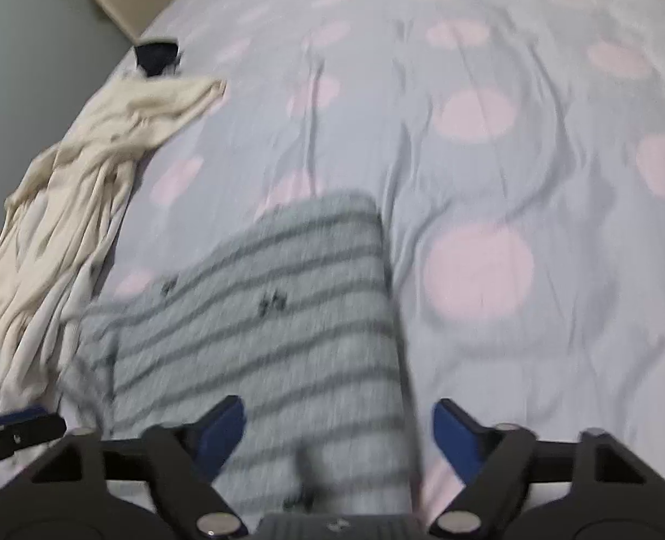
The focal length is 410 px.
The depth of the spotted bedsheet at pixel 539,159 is 0.284 m.
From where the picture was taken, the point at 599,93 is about 0.294 m away.
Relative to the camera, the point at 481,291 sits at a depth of 0.249 m.
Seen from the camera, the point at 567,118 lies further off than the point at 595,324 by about 0.084 m.
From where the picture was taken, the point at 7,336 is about 0.359 m away.
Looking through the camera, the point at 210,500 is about 0.061 m away.
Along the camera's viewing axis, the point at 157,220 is 0.424 m out.
